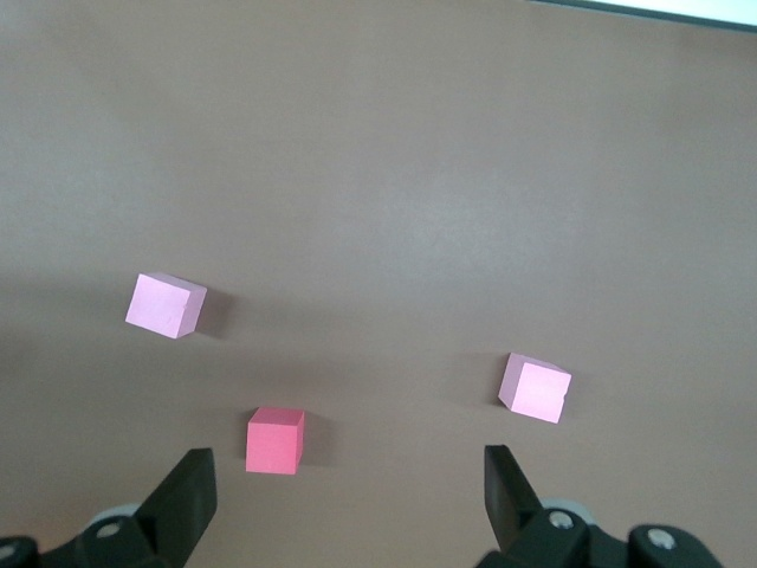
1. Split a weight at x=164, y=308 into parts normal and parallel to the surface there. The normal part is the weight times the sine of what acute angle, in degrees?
about 89°
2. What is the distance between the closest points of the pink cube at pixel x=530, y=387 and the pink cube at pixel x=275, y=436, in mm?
about 248 mm
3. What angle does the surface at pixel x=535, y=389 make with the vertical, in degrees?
about 88°
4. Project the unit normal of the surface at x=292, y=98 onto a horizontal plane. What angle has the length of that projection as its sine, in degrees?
about 0°
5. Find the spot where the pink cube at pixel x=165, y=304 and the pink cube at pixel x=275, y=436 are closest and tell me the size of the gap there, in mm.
about 126 mm
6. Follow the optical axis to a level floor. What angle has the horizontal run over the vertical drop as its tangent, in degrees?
about 3°
